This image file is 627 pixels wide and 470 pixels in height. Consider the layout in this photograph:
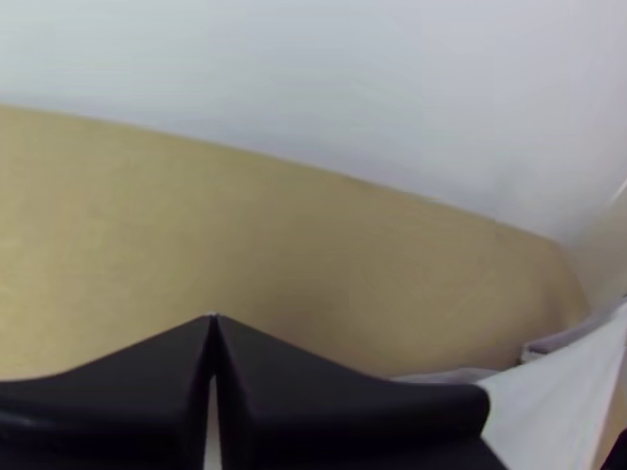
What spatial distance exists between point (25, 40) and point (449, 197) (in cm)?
64.1

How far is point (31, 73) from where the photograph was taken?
11.73 inches

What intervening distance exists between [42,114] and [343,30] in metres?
0.327

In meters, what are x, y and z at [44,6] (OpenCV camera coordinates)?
(-0.231, -0.213, 0.252)

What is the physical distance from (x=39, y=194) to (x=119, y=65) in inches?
6.18

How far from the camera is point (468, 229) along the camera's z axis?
0.593 metres

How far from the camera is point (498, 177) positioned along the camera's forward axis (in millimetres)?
651

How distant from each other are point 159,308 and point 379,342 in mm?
196

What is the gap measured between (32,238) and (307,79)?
318 millimetres

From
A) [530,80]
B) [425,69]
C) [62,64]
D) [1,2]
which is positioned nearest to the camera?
[1,2]

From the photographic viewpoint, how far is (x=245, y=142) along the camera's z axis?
0.453m

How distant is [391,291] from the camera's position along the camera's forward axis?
1.326 feet

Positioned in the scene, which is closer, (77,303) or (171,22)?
(77,303)

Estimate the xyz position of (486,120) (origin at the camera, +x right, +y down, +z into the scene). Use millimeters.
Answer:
(267, -162, 535)

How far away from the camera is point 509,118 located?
54.4 cm

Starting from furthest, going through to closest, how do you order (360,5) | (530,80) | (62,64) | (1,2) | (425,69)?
1. (530,80)
2. (425,69)
3. (360,5)
4. (62,64)
5. (1,2)

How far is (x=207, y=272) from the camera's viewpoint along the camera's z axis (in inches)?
12.04

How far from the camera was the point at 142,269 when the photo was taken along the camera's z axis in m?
0.277

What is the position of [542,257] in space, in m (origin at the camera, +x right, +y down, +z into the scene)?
(0.474, 0.049, 0.706)

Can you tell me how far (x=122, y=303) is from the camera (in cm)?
25.2

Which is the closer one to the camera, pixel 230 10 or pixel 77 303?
pixel 77 303

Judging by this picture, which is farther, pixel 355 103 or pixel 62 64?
pixel 355 103

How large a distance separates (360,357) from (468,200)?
45.3cm
